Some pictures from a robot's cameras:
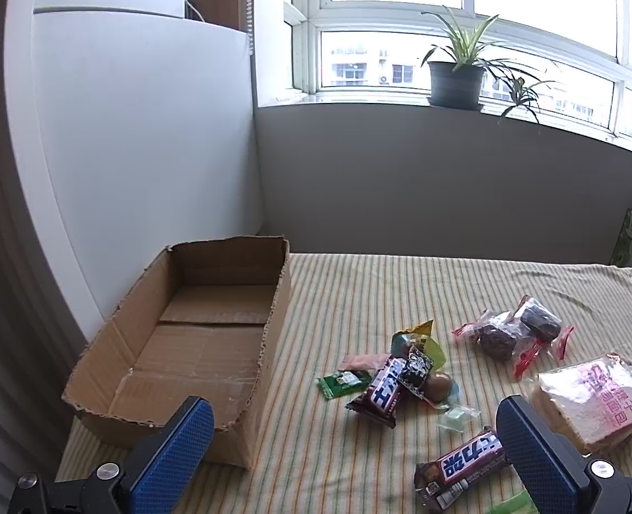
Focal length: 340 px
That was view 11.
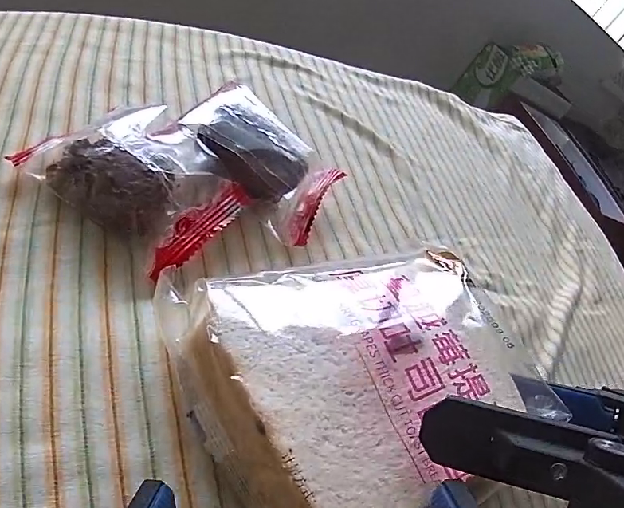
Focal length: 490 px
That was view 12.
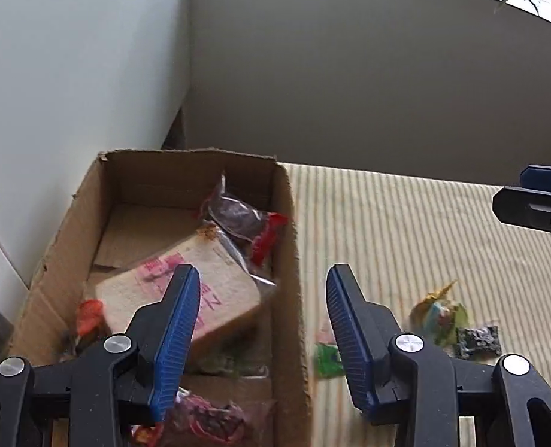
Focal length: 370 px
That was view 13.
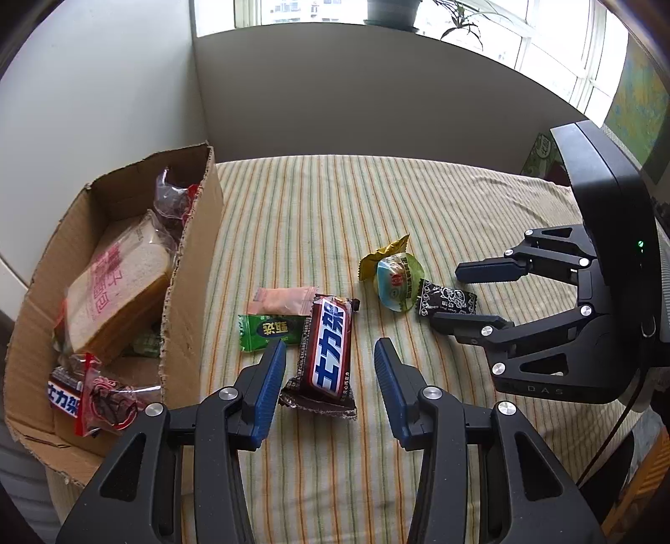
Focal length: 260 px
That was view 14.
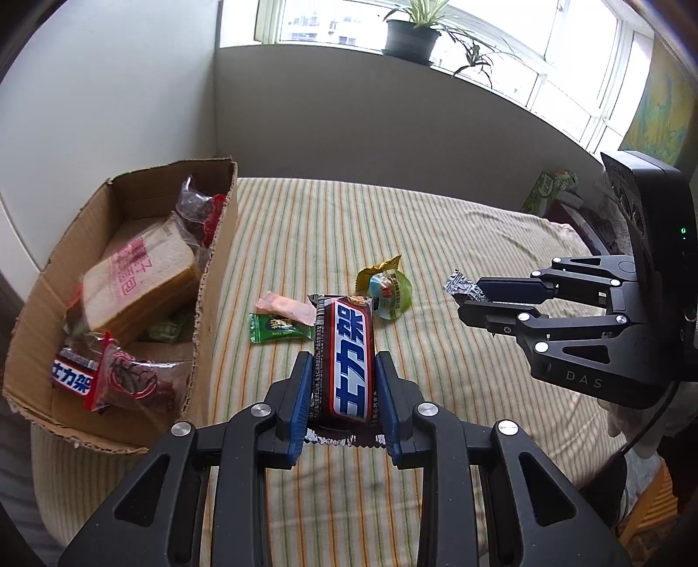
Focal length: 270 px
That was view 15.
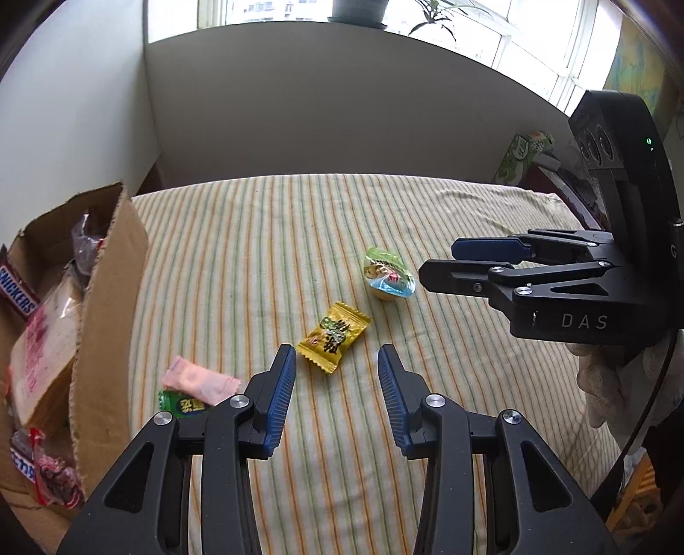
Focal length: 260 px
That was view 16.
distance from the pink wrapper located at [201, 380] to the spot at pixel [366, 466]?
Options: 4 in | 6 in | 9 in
4 in
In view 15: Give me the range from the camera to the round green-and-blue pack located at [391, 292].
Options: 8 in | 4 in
8 in
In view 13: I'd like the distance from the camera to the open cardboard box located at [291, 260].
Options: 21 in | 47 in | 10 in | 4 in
10 in
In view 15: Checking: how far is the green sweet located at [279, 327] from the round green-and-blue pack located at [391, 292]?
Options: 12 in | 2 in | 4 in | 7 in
4 in
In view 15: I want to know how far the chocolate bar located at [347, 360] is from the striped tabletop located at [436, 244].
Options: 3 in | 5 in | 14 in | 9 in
9 in
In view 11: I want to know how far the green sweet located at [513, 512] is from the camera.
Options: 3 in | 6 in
6 in
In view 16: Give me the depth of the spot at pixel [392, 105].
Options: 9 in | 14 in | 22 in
22 in
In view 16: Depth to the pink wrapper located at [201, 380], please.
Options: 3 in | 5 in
5 in
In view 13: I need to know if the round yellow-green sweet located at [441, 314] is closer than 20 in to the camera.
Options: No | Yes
Yes
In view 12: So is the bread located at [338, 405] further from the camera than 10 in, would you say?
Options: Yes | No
No
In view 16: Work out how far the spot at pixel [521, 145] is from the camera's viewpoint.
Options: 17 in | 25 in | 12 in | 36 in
25 in
